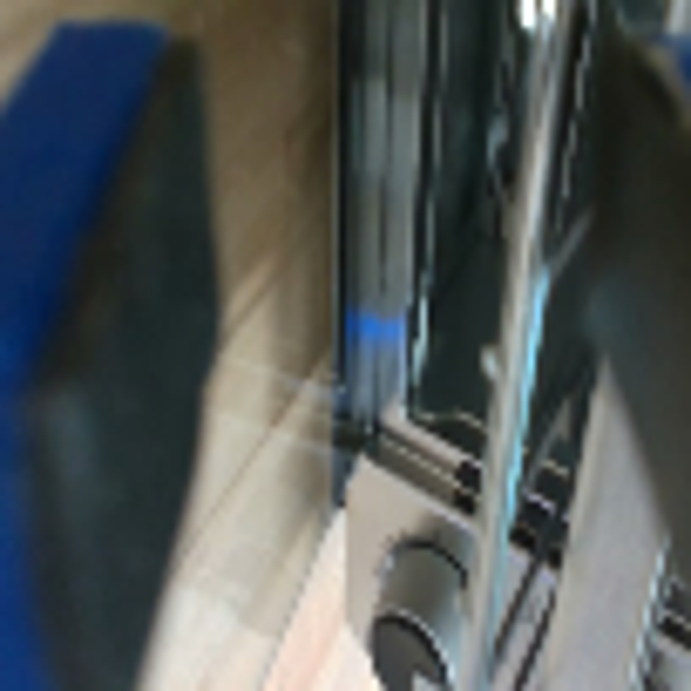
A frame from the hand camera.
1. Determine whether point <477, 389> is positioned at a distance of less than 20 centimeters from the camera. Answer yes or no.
no
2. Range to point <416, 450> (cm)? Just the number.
25.8
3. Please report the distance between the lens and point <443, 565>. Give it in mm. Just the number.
254
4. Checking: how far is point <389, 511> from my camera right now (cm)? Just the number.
26.6
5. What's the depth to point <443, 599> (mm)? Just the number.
249
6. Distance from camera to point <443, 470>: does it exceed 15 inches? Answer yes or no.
no
